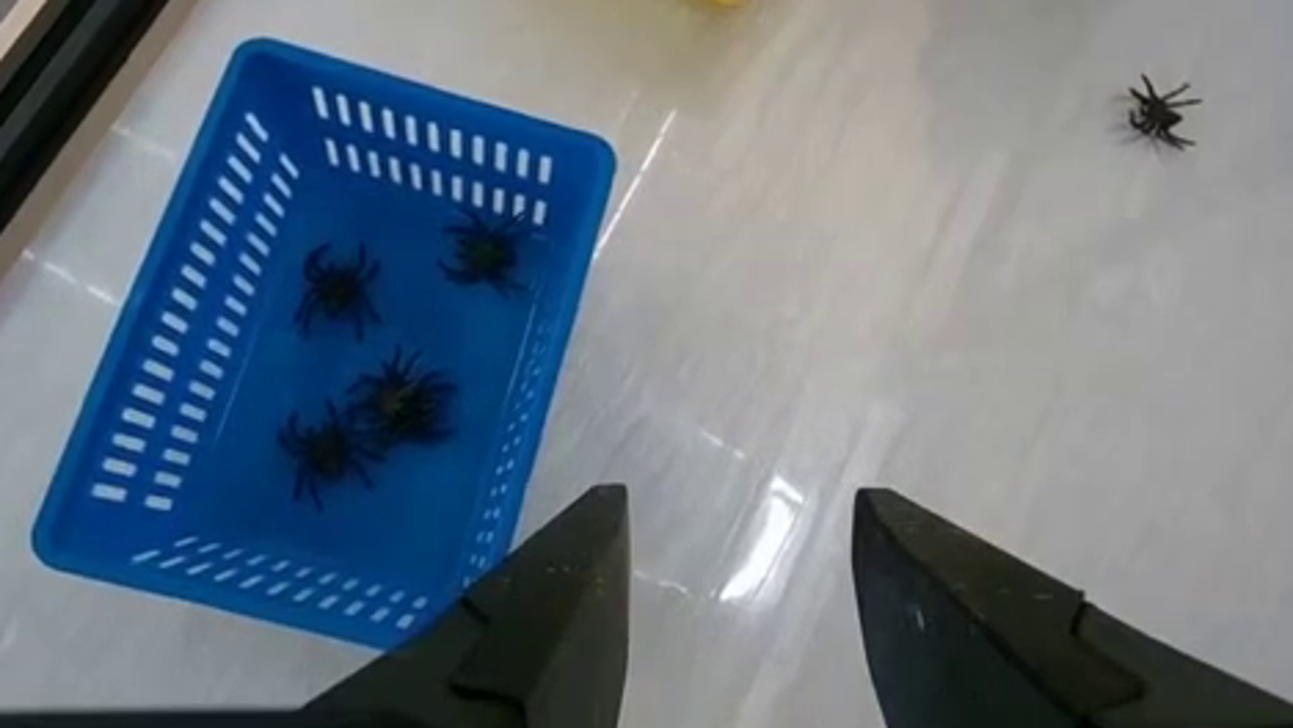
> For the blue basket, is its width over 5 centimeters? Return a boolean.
true
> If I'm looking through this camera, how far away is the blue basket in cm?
about 29.2 centimeters
